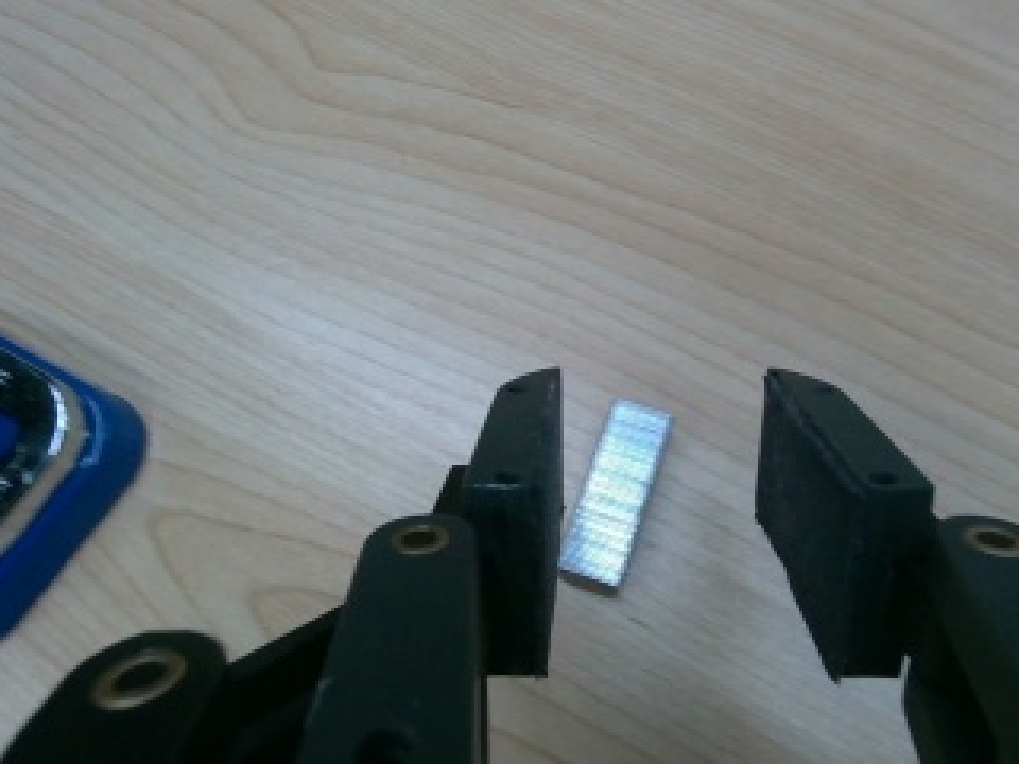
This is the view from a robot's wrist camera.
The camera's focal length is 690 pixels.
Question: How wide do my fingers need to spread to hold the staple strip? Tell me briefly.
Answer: The breadth of the staple strip is about 1.2 cm.

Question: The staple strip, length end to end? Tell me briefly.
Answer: A ruler laid along the staple strip would read about 3.5 cm.

